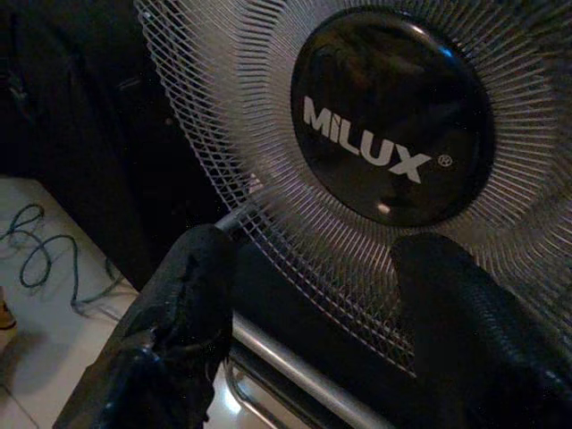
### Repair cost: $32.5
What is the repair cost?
$32.5

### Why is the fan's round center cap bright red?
The fan's center cap isn't red; it's black.

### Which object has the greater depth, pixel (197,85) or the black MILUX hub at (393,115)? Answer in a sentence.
Pixel (197,85) is further.

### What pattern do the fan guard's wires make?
Lines radiating out from the center

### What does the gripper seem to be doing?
Reaching toward a fan

